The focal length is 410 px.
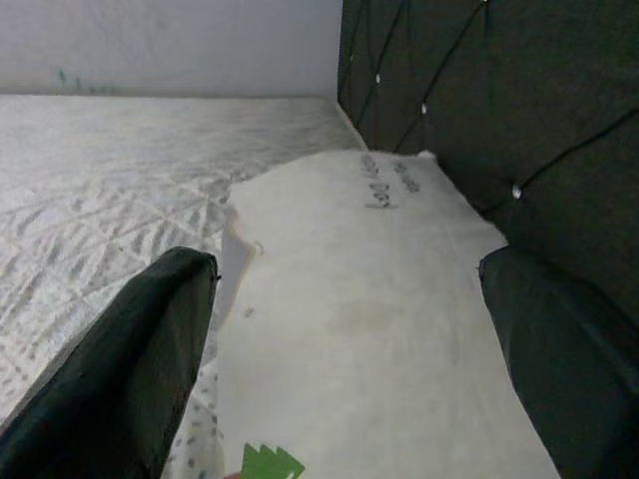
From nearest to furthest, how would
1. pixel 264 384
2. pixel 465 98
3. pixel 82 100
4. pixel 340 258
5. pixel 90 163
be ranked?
pixel 264 384 → pixel 340 258 → pixel 465 98 → pixel 90 163 → pixel 82 100

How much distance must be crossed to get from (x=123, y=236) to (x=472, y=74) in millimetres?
546

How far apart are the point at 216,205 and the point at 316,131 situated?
0.421 m

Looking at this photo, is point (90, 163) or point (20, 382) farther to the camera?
point (90, 163)

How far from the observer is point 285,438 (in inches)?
9.81

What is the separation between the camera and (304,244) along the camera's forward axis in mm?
376

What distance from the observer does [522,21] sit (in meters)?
0.414

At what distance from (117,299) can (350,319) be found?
0.775 ft

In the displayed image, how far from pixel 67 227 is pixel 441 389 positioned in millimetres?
619

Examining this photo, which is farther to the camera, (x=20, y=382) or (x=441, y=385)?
(x=20, y=382)

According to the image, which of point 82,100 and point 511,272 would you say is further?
point 82,100

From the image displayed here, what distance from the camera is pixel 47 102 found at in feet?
3.678

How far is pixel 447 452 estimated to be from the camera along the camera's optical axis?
0.730ft

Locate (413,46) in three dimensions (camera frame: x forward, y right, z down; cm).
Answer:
(67.6, 15.4, -31.7)

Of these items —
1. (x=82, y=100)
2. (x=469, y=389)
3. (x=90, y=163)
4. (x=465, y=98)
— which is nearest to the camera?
(x=469, y=389)

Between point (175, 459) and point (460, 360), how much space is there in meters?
0.269

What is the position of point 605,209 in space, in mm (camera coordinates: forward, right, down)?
(328, 230, -22)

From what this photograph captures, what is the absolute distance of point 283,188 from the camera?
0.492 meters

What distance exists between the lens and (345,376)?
262mm

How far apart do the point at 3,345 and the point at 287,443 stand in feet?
1.247

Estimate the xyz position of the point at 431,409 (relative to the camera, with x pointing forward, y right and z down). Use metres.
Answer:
(0.238, 0.065, 0.102)

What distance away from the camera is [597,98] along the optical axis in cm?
33.1

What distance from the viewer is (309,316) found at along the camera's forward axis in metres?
0.309
